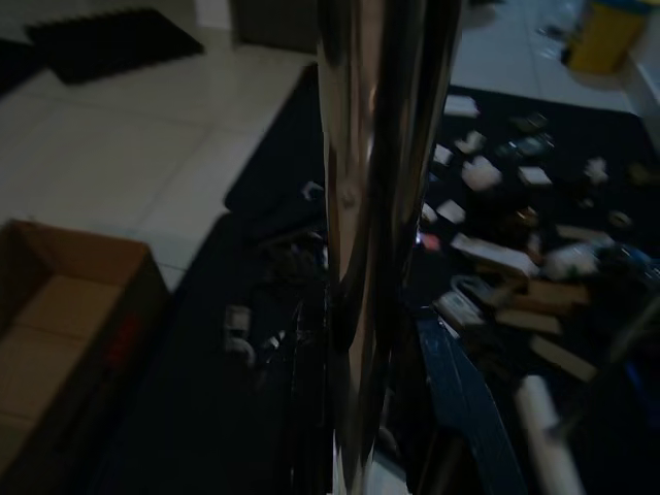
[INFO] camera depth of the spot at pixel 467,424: 6.4 centimetres
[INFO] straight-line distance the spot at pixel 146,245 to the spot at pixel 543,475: 77.1 centimetres
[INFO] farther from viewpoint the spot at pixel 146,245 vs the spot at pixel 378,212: the spot at pixel 146,245
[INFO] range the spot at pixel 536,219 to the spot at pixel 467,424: 103.4 centimetres
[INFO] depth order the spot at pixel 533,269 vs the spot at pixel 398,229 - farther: the spot at pixel 533,269
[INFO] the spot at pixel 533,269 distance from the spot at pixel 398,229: 100.3 centimetres
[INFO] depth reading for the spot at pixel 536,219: 98.6 centimetres
